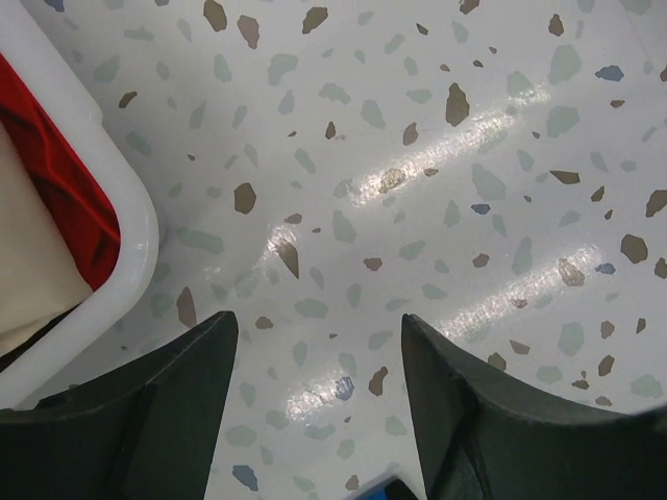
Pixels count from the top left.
Measured from the camera, point (x=332, y=293) is 0.255 m away.
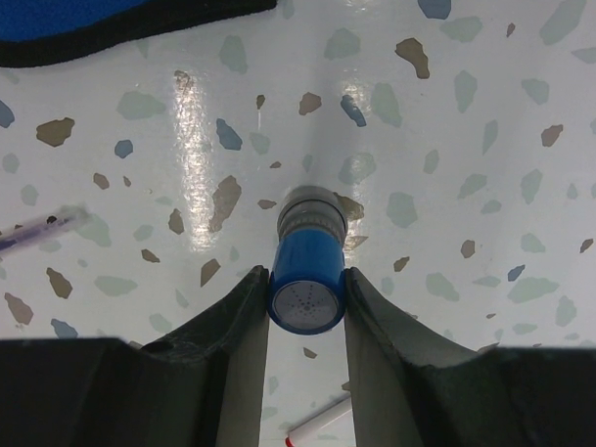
Measured from the camera, point (x=255, y=209) is 0.192 m away.
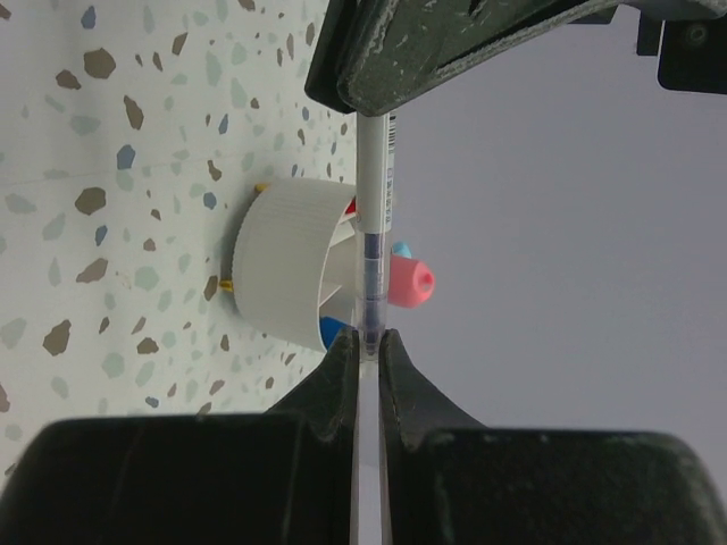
Measured from the camera, point (x=590, y=460) is 0.032 m away.
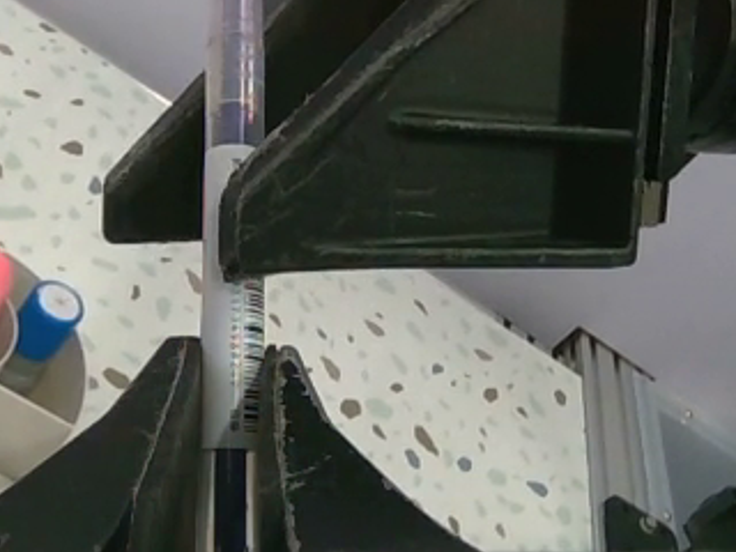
Measured from the camera, point (x=178, y=539) is 0.107 m away.
